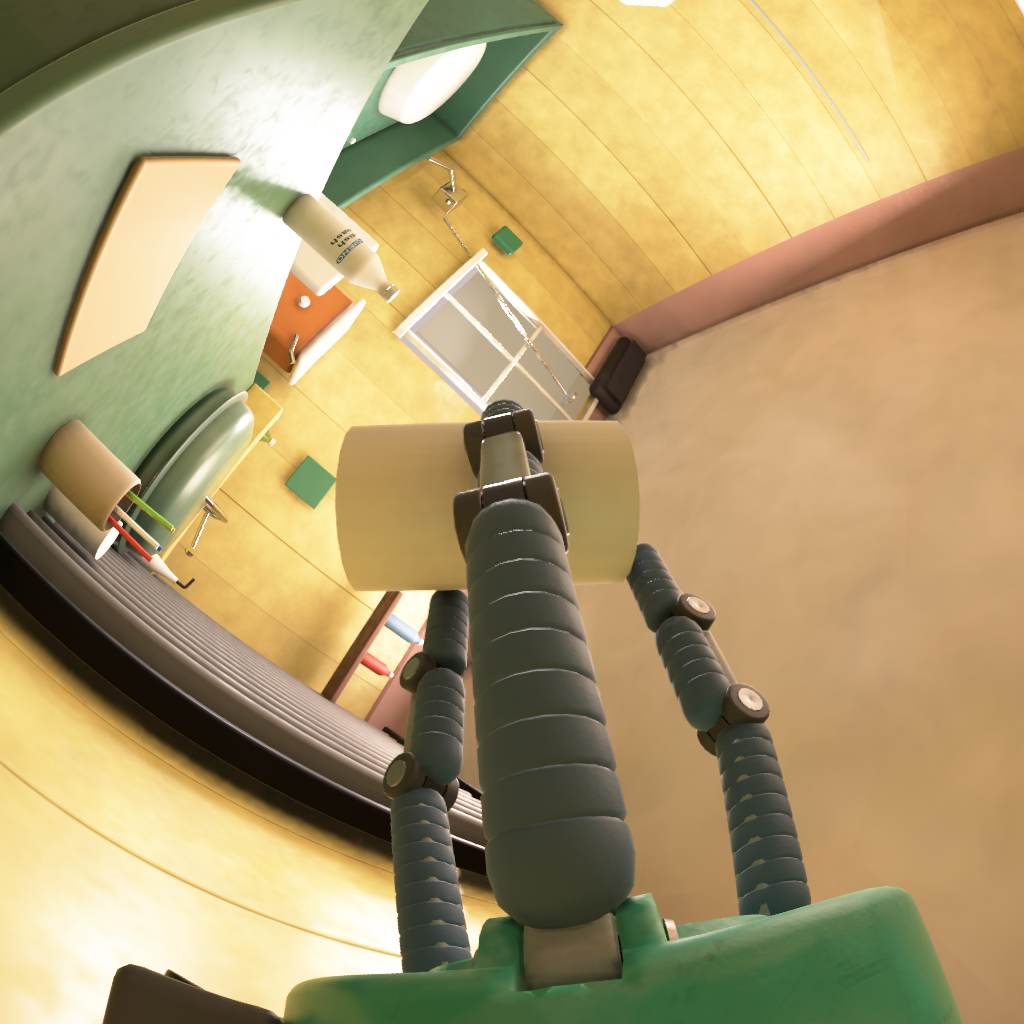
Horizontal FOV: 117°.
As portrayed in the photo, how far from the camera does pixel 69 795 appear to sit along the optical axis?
0.954ft

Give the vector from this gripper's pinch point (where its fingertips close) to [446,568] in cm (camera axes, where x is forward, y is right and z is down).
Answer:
(-0.8, -3.0, 0.5)

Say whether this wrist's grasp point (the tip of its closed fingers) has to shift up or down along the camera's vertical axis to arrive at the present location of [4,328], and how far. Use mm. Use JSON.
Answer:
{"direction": "up", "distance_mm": 202}

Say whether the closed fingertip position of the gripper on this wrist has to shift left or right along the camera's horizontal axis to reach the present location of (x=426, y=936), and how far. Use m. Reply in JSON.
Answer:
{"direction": "left", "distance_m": 0.027}

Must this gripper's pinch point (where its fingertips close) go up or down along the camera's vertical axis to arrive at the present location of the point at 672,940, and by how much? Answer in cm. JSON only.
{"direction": "down", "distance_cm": 2.5}

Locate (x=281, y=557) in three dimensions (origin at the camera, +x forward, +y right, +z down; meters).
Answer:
(2.064, -1.022, 0.202)

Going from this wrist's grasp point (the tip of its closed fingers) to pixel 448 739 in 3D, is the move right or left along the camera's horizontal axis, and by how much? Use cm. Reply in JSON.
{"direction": "left", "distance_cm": 2.6}

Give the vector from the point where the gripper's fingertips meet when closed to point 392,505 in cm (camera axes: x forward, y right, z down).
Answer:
(-1.8, -4.6, -1.6)

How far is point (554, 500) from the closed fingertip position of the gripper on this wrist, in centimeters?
9.5

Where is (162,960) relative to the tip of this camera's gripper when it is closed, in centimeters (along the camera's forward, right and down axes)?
(1.5, -25.7, 30.6)

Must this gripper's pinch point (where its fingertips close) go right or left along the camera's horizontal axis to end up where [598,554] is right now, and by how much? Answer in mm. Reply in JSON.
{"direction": "right", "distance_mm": 21}

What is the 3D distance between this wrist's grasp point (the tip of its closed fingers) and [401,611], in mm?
2294

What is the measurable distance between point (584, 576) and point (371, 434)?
9.0cm

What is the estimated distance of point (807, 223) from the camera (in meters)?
2.130

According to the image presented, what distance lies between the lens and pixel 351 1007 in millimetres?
30

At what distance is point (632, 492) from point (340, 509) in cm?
9.6

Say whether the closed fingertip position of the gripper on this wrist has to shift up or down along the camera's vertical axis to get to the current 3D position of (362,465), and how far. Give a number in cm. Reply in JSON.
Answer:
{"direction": "up", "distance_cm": 2.9}

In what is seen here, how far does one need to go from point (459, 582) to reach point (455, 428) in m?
0.054

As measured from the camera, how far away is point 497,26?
1480 millimetres

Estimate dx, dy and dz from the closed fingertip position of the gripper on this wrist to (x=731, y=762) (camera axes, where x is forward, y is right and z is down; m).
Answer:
(-0.068, 0.047, 0.049)
